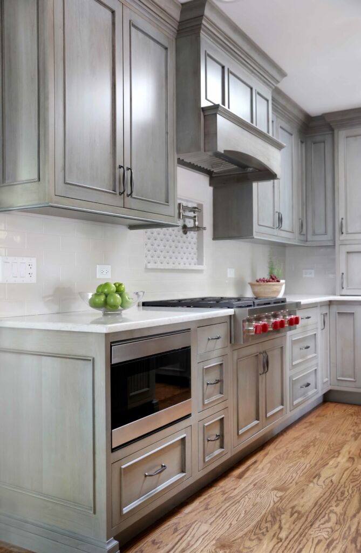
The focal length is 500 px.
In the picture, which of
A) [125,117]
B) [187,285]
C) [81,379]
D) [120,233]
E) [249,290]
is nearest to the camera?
[81,379]

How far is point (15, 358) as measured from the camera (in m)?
2.05

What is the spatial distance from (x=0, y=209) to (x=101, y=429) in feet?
3.28

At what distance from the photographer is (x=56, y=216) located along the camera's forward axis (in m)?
2.45

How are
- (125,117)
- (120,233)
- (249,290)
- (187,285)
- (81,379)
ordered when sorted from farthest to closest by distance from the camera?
(249,290) → (187,285) → (120,233) → (125,117) → (81,379)

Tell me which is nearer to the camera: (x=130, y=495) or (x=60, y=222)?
(x=130, y=495)

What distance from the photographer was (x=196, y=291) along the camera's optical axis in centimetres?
361

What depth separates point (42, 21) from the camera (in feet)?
6.49

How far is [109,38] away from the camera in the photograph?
7.61ft

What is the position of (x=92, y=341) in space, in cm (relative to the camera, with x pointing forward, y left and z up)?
(186, 33, -24)

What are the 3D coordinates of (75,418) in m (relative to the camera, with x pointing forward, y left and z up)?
(1.89, 0.40, -0.54)

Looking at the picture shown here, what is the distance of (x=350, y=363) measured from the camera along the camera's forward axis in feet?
14.5

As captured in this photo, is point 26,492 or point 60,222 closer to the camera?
point 26,492

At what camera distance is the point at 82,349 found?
1.88 metres

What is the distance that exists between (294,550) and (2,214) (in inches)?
73.2

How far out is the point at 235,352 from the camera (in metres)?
2.80

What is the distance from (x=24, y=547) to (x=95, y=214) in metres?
1.43

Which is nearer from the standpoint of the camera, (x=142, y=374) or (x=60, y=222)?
(x=142, y=374)

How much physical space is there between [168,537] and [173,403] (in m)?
0.54

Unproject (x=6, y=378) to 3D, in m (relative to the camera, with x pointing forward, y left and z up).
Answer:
(2.09, 0.73, -0.43)

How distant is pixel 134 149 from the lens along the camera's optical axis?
2475 millimetres

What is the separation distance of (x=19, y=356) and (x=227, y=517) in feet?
3.89

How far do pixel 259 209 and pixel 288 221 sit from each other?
701 mm
